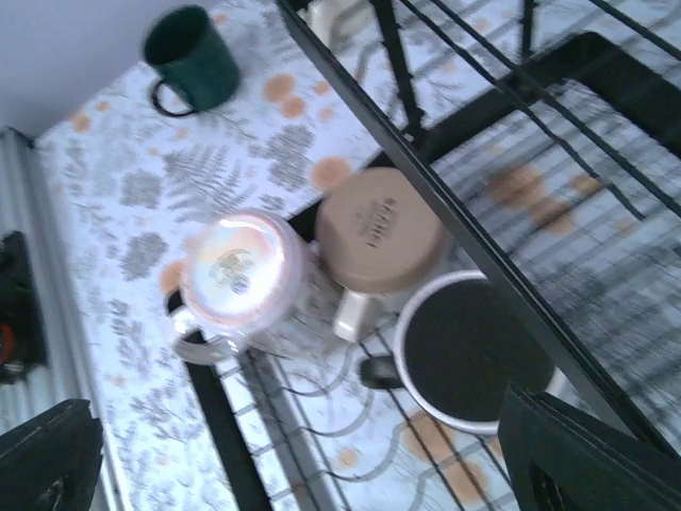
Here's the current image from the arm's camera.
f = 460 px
Along the gripper's axis, how far is the mug at (x=465, y=348) ahead of the jaws?
(a) 4.6 cm
(b) 2.8 cm
(c) 7.5 cm
(d) 12.1 cm
d
Along the gripper's axis, how far is the dish rack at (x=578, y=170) ahead of the jaws?
(a) 30.9 cm
(b) 64.5 cm
a
Where does the mug at (x=465, y=348) sit laterally compared with the fingertips?
(a) 7.9 cm to the left
(b) 7.9 cm to the right
b
Relative to the hand, does the dish rack fall on the left or right?
(a) left
(b) right
b
